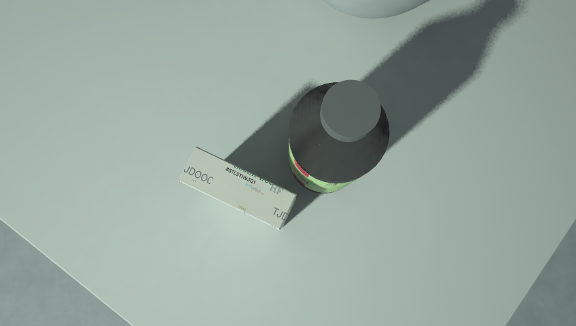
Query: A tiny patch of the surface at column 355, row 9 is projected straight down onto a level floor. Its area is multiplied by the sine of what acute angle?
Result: 10 deg.
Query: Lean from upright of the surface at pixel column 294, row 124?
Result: 27 deg.
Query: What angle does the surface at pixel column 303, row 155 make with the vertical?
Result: 27 deg.
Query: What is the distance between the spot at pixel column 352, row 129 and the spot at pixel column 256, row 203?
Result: 10.5 cm.
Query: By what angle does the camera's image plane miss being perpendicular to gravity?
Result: 8 deg.
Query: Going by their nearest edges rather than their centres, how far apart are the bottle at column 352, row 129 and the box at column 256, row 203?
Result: 1.5 cm.
